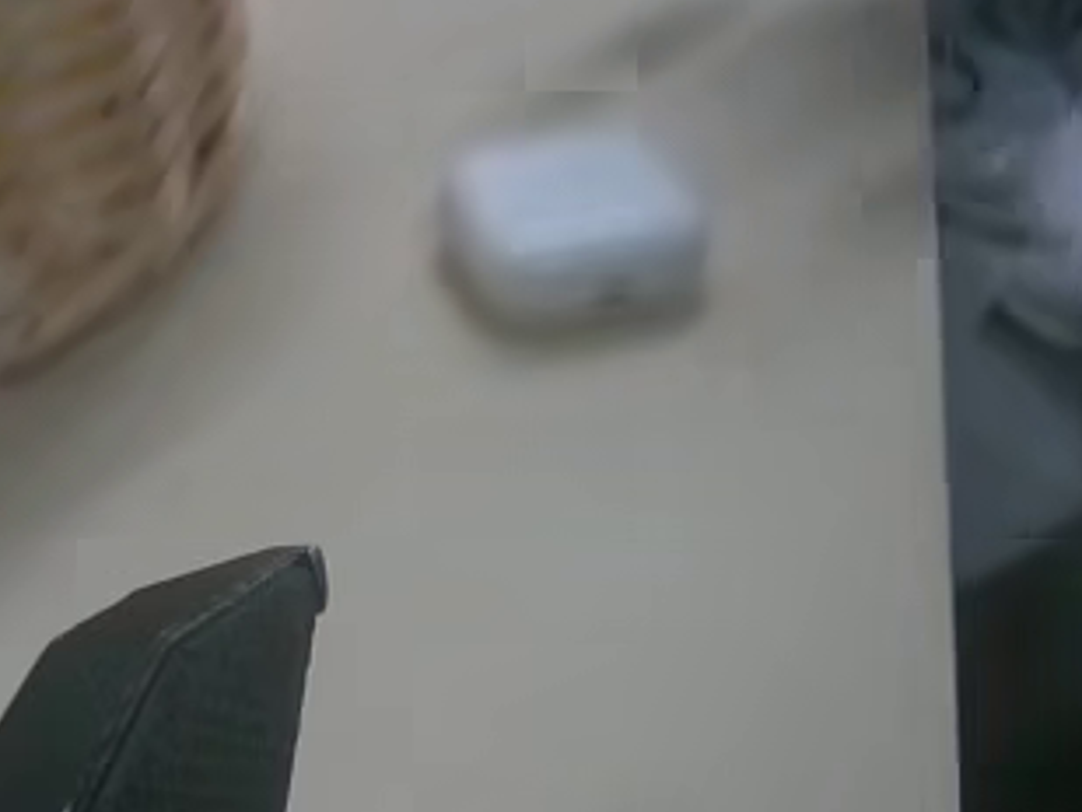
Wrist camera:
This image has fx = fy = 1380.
width (the small white case): 2 inches
